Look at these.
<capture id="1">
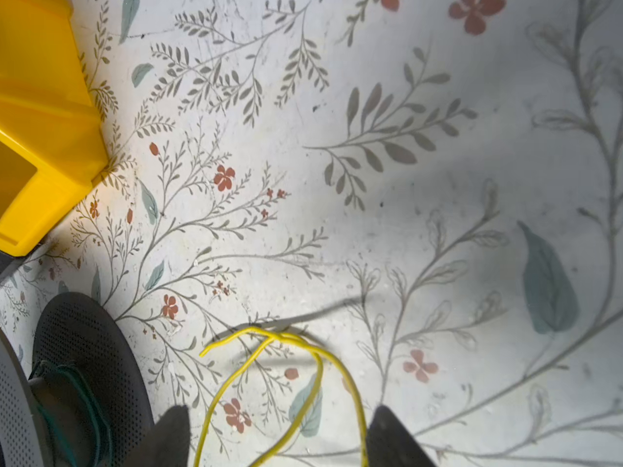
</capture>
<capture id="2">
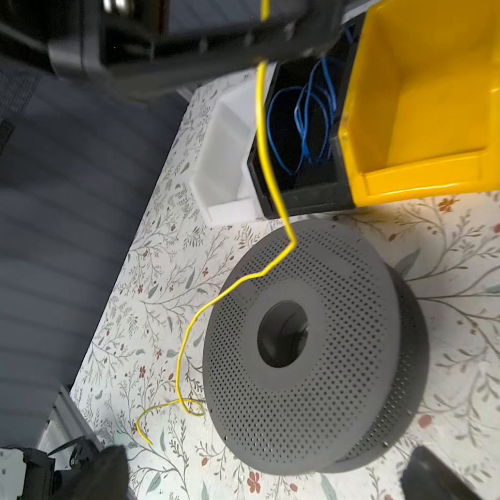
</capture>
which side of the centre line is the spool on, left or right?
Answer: Right
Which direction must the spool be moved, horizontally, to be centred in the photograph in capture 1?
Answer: Right
